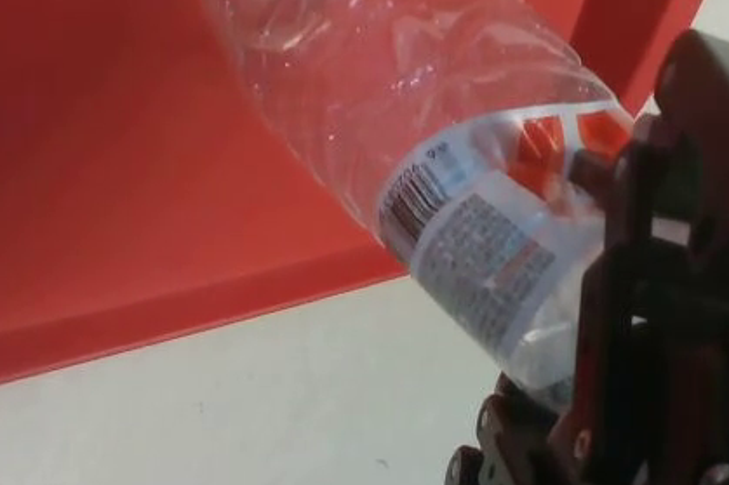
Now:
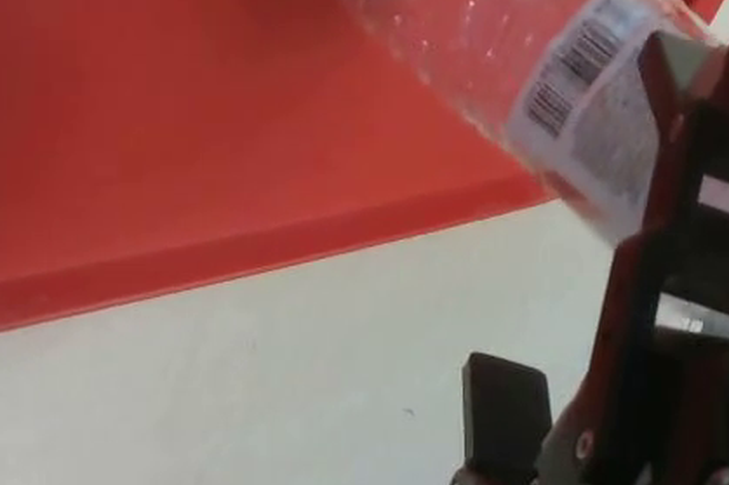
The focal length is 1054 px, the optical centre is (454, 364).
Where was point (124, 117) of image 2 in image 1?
[29, 180]
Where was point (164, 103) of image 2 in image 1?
[73, 163]
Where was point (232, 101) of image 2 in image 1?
[151, 158]
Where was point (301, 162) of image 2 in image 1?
[236, 216]
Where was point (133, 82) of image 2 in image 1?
[35, 144]
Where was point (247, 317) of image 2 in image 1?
[192, 376]
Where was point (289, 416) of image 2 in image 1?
[249, 473]
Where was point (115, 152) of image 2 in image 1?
[23, 216]
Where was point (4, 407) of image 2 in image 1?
out of view
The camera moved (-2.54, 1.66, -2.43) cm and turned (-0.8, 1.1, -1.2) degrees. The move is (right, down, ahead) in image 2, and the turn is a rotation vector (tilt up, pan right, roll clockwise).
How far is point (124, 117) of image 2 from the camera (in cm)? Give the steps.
In image 1: (29, 180)
Lens distortion: small
Without the rotation = (29, 180) rotated by (0.8, -1.1, 1.2) degrees = (8, 154)
Parallax in x = 8 - 124 = -116 px
Pixels from centre = 8 - 454 = -446 px
Depth = (focal length × move right - pixels from centre × move ahead) / parallax = (1054 × (-2.54) - (-446) × (-2.43)) / (-116) = (-2677.16 - 1083.78) / (-116) = -3760.94 / (-116) = 32.4 cm
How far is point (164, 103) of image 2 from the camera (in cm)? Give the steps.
In image 1: (73, 163)
Lens distortion: small
Without the rotation = (73, 163) rotated by (0.8, -1.1, 1.2) degrees = (53, 138)
Parallax in x = 53 - 164 = -111 px
Pixels from centre = 53 - 454 = -401 px
Depth = (focal length × move right - pixels from centre × move ahead) / parallax = (1054 × (-2.54) - (-401) × (-2.43)) / (-111) = (-2677.16 - 974.43) / (-111) = -3651.59 / (-111) = 32.9 cm
